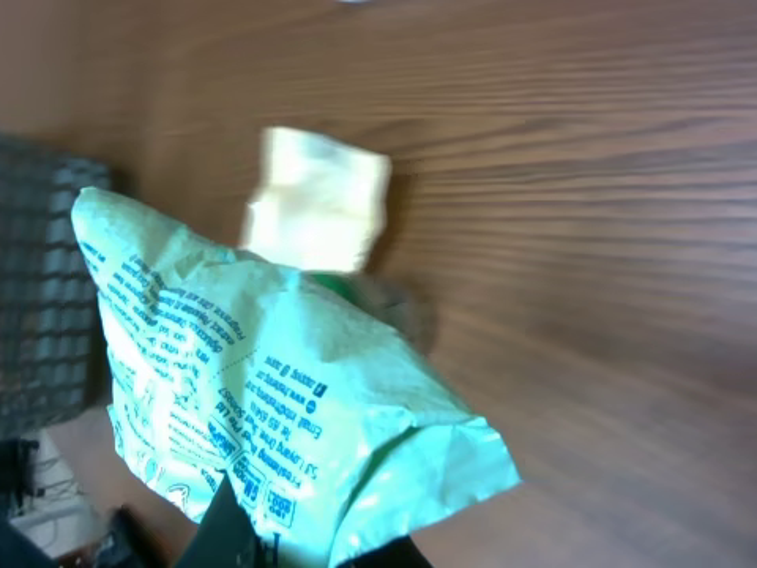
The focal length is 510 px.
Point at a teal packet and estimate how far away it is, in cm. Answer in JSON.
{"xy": [279, 395], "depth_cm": 7.8}
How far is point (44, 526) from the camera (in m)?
2.907
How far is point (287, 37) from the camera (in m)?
0.464
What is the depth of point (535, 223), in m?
0.290
